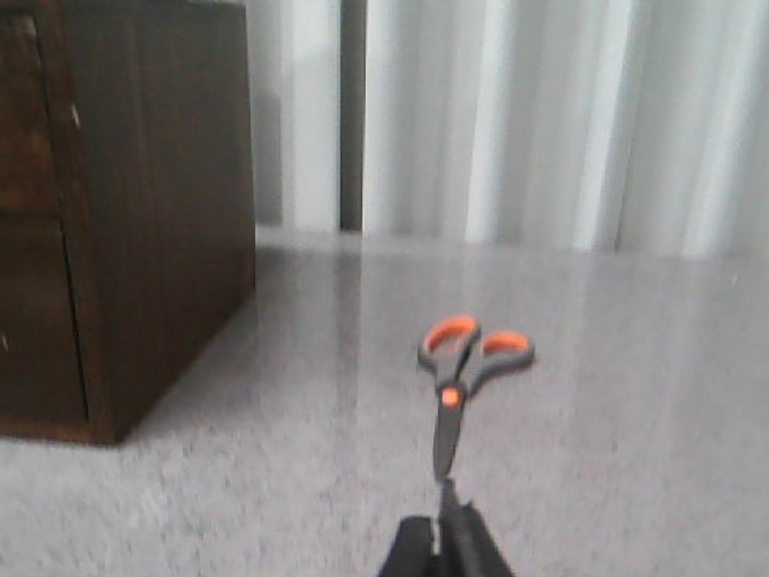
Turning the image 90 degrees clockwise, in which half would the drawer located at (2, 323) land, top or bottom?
Top
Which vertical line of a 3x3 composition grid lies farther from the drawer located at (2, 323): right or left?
Right
